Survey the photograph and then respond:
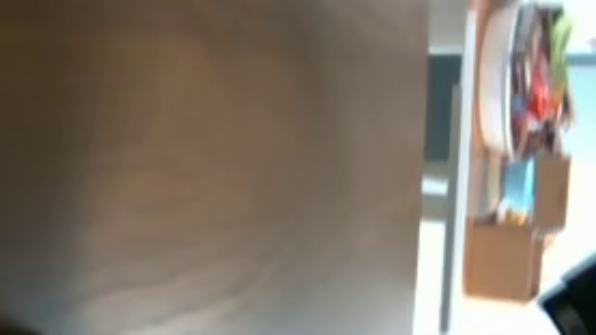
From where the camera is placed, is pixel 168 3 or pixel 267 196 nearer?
pixel 168 3

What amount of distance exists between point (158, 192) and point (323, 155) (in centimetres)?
26.6

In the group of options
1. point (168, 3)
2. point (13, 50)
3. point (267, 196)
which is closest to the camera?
point (13, 50)

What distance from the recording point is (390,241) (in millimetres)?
863

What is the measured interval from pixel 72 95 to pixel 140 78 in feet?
0.192

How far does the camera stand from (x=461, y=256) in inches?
46.97

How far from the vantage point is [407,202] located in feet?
3.030

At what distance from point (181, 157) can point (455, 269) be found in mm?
836

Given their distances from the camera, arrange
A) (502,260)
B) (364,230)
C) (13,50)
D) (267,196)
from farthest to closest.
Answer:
1. (502,260)
2. (364,230)
3. (267,196)
4. (13,50)

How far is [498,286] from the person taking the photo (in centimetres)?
119.1

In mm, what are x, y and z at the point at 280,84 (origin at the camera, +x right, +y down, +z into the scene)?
(-16, -66, 564)

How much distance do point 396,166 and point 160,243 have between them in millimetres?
499

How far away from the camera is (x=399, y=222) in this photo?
897 millimetres

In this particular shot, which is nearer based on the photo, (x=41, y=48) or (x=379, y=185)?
(x=41, y=48)

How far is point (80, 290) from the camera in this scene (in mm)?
357

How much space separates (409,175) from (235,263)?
1.515 feet

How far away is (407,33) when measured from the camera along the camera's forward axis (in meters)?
0.884

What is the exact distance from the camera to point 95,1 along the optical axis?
356mm

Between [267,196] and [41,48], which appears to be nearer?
[41,48]

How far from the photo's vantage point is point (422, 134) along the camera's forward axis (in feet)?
3.210

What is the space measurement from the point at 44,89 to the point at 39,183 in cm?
4.6

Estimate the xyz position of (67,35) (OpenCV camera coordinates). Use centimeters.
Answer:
(-11.6, -6.6, 33.9)

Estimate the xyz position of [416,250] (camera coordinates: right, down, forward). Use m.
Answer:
(0.156, 0.113, 0.978)
